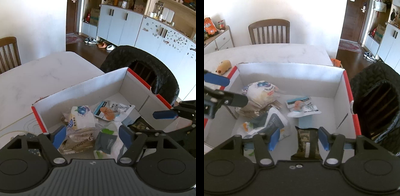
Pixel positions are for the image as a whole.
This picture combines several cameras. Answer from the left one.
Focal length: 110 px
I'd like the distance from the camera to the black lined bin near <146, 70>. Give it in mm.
approx. 657 mm
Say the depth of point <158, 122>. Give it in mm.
approx. 291 mm
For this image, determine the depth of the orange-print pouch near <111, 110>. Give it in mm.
approx. 300 mm
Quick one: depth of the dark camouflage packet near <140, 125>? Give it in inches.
approx. 9.8 in
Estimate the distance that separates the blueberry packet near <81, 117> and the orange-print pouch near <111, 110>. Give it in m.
approx. 0.112 m
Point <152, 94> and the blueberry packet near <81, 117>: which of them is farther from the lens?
point <152, 94>
